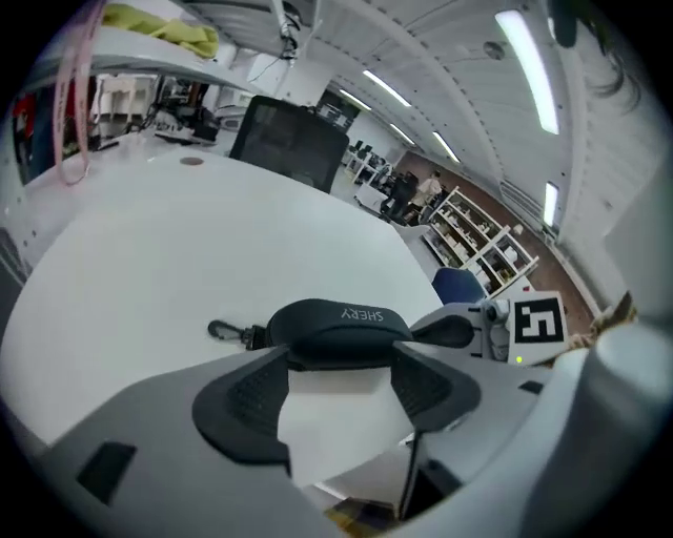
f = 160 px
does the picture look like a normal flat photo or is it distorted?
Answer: it's heavily distorted by a fisheye lens, with dark rounded corners.
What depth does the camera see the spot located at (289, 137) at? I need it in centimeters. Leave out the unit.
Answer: 56.6
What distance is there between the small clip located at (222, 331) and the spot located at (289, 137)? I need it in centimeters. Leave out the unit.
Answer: 77.6
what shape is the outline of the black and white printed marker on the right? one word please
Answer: square
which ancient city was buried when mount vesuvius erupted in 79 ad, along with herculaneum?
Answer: pompeii
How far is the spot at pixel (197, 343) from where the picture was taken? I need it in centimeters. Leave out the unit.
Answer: 10.6
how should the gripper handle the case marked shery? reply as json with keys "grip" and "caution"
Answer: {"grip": "close the jaws gently on both sides of the case body", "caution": "don't squeeze hard, there could be something fragile inside"}
